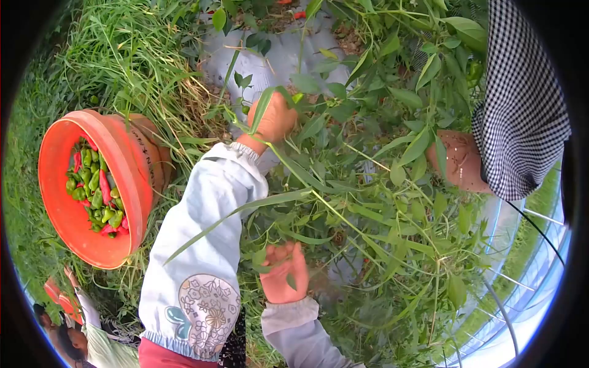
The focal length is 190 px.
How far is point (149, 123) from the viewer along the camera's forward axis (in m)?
0.348

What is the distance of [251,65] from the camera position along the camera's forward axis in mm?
430

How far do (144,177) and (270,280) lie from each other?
11.40 inches

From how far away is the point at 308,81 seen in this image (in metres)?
0.196

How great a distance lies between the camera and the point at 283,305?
10.24 inches

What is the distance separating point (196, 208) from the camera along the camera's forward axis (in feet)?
0.637

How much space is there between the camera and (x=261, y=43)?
15.06 inches

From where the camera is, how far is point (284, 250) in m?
0.295

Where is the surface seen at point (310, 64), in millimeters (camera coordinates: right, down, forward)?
(60, -342, 464)

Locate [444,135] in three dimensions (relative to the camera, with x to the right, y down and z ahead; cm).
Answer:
(22.9, -6.9, 20.2)

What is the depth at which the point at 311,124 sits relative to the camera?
22.9 centimetres

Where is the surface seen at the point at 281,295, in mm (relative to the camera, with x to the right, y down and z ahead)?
(-13, 185, 270)

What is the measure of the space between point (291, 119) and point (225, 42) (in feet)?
1.126

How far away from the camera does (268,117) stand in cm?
28.4

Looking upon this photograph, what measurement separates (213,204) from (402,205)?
0.780 feet
